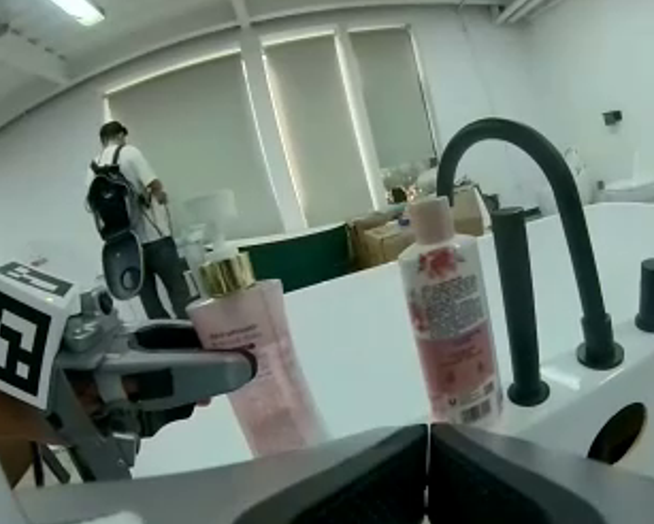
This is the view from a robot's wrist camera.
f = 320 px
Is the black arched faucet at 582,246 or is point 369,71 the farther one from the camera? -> Point 369,71.
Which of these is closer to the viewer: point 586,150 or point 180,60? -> Point 586,150.
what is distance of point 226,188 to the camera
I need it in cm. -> 337 cm.
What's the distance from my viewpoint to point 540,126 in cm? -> 308 cm.
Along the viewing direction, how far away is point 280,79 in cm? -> 318 cm.
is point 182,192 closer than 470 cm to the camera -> Yes.
